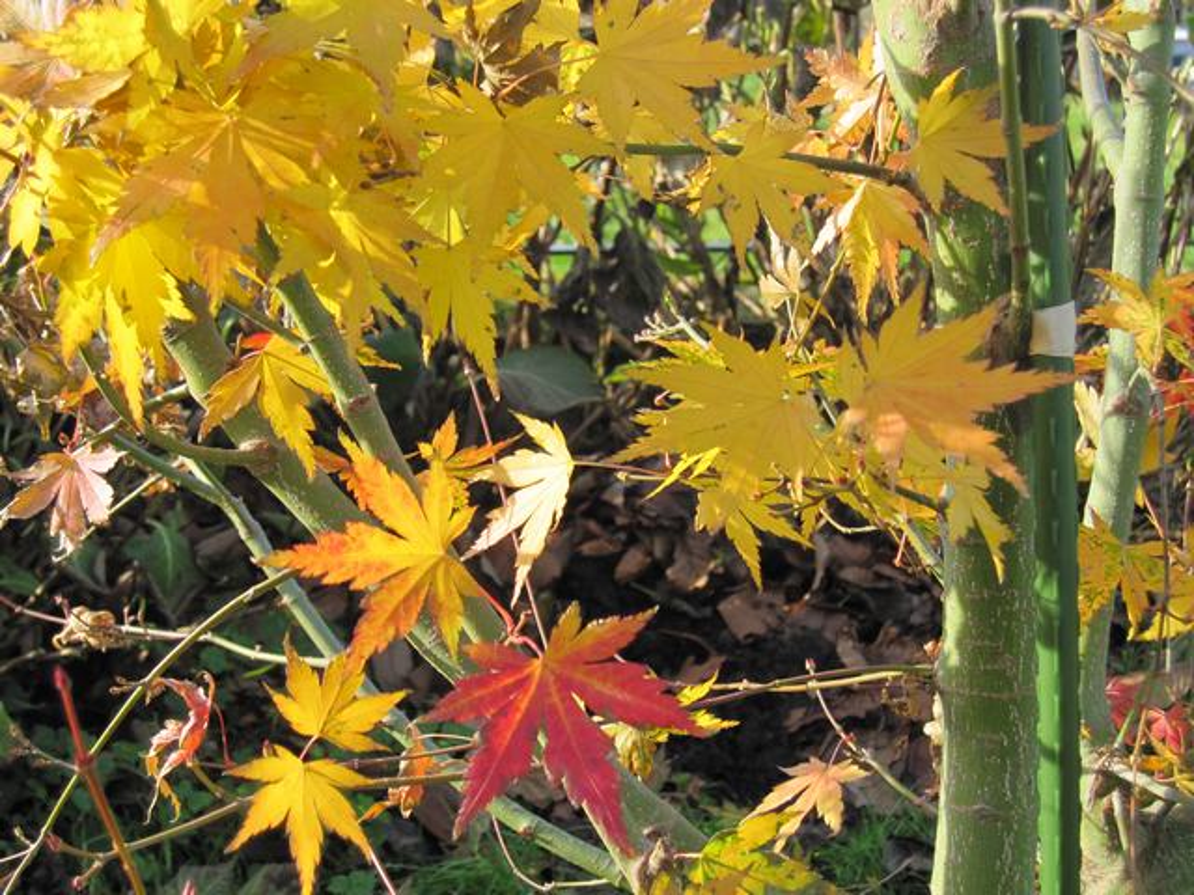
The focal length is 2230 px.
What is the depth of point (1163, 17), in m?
0.825
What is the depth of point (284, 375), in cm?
75.6
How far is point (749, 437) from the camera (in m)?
0.637
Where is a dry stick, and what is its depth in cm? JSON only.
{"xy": [502, 487], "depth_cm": 79.5}
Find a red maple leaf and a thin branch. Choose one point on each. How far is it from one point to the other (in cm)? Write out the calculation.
Red maple leaf: pixel (558, 713), depth: about 67.2 cm
Thin branch: pixel (793, 157), depth: about 67.4 cm
Gap across the image: about 18.2 cm
Depth gap = 67.4 - 67.2 = 0.2 cm
Total distance = sqrt(gap across the image^2 + depth gap^2) = sqrt(18.2^2 + 0.2^2) = 18.2 cm
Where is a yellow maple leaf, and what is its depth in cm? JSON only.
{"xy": [222, 166], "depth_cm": 60.0}
